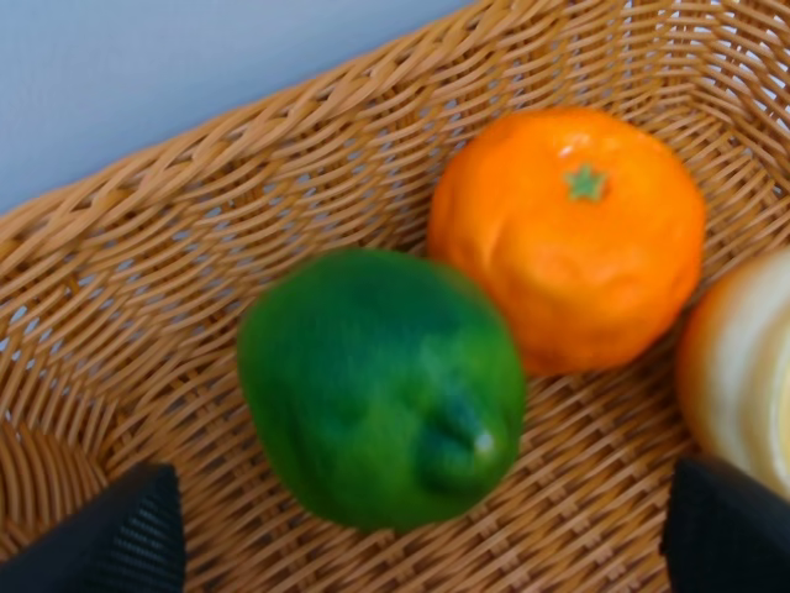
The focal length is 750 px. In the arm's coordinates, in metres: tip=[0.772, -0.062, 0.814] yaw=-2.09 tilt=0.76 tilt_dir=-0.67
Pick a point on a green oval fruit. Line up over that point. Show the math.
Green oval fruit: pixel (384, 389)
Spot straight below the gripper: (407, 494)
Offset right in the picture ≈ -0.005 m
Offset up in the picture ≈ 0.018 m
Picture right, in the arm's axes = (cos(yaw), sin(yaw)) = (cos(-2.09), sin(-2.09)) = (-0.496, -0.868)
Picture up, in the arm's axes = (-sin(yaw), cos(yaw)) = (0.868, -0.496)
Move = offset right × picture right + offset up × picture up = -0.005 × (-0.496, -0.868) + 0.018 × (0.868, -0.496) = (0.018, -0.005) m
Goal = tip + move = (0.772, -0.062) + (0.018, -0.005) = (0.790, -0.067) m
Distance to move = √(0.018² + (-0.005)²) = 0.019 m
Lined up already (within 0.02 m)? 0.019 < 0.02, so yes
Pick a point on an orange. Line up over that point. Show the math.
Orange: pixel (568, 236)
Spot straight below the gripper: (407, 494)
Offset right in the picture ≈ 0.039 m
Offset up in the picture ≈ 0.058 m
Picture right, in the arm's axes = (cos(yaw), sin(yaw)) = (cos(-2.09), sin(-2.09)) = (-0.496, -0.868)
Picture up, in the arm's axes = (-sin(yaw), cos(yaw)) = (0.868, -0.496)
Move = offset right × picture right + offset up × picture up = 0.039 × (-0.496, -0.868) + 0.058 × (0.868, -0.496) = (0.031, -0.063) m
Goal = tip + move = (0.772, -0.062) + (0.031, -0.063) = (0.803, -0.125) m
Distance to move = √(0.031² + (-0.063)²) = 0.070 m
Lined up already (within 0.02 m)? 0.070 ≥ 0.02, so no
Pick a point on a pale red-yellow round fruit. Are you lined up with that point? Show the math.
Pale red-yellow round fruit: pixel (741, 358)
Spot straight below the gripper: (407, 494)
Offset right in the picture ≈ 0.079 m
Offset up in the picture ≈ 0.031 m
Picture right, in the arm's axes = (cos(yaw), sin(yaw)) = (cos(-2.09), sin(-2.09)) = (-0.496, -0.868)
Picture up, in the arm's axes = (-sin(yaw), cos(yaw)) = (0.868, -0.496)
Move = offset right × picture right + offset up × picture up = 0.079 × (-0.496, -0.868) + 0.031 × (0.868, -0.496) = (-0.012, -0.084) m
Goal = tip + move = (0.772, -0.062) + (-0.012, -0.084) = (0.760, -0.146) m
Distance to move = √((-0.012)² + (-0.084)²) = 0.085 m
Lined up (within 0.02 m)? 0.085 ≥ 0.02, so no
